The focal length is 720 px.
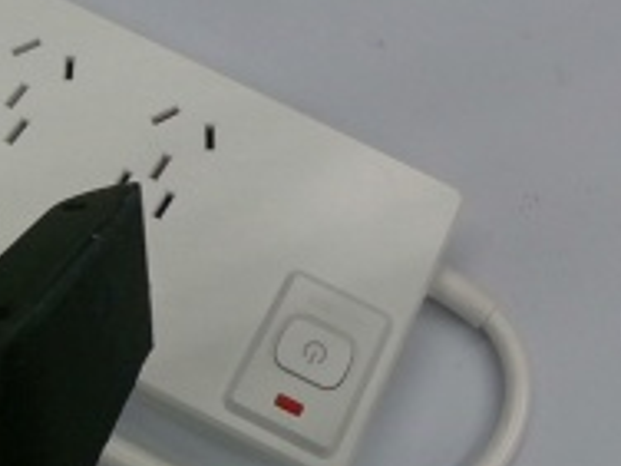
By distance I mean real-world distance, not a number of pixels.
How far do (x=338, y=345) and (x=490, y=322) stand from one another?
5.0cm

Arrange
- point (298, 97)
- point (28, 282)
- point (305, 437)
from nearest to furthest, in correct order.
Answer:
point (28, 282) < point (305, 437) < point (298, 97)

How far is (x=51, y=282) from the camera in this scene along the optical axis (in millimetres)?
79

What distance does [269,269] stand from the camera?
0.598ft

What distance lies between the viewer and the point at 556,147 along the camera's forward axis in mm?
233

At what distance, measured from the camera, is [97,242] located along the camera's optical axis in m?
0.088

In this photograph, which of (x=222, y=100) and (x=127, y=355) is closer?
(x=127, y=355)

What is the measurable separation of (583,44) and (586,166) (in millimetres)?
50

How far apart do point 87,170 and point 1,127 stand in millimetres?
26

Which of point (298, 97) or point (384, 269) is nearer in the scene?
point (384, 269)

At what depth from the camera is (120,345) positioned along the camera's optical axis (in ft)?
0.304

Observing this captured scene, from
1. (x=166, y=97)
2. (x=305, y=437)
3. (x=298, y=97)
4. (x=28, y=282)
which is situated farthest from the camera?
(x=298, y=97)

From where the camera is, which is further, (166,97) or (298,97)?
(298,97)

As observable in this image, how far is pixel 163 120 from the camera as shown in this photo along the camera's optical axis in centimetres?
19.6

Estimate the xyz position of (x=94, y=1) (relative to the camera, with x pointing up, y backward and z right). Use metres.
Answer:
(0.076, -0.238, -0.071)

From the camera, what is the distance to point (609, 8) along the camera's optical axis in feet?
0.847

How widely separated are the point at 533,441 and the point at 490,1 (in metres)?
0.153

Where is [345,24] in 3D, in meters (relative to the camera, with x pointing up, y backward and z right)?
(0.071, -0.244, 0.012)

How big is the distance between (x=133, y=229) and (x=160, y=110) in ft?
0.346

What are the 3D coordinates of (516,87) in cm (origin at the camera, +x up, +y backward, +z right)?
(5.0, -24.1, 7.0)

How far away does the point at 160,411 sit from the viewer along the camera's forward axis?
7.45 inches

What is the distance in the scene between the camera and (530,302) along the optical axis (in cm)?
21.1

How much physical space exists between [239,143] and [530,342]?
0.330 feet
